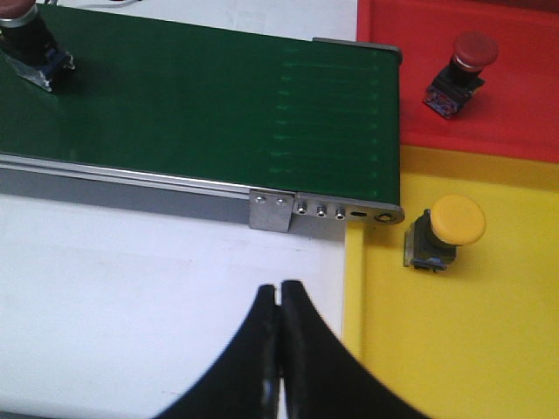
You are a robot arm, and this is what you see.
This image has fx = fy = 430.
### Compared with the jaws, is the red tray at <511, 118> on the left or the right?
right

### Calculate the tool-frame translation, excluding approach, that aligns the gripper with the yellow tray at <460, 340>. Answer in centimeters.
You'd move 13.8 cm right and 14.9 cm down.

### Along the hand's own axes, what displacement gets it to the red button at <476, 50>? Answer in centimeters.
It's 16.5 cm right, 6.0 cm up and 29.5 cm forward.

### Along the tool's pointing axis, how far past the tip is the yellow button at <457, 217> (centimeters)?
18.0 cm from the fingertips.

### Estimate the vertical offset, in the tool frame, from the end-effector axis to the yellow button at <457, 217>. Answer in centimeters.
You'd move 4.7 cm down.

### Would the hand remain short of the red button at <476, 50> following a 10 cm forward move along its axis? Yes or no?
Yes

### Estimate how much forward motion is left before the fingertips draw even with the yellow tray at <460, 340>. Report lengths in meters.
Roughly 0.179 m.

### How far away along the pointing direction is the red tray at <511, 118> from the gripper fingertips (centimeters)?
I'd say 34.1 cm.

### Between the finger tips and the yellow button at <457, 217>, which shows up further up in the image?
In the image, the yellow button at <457, 217> appears further up.

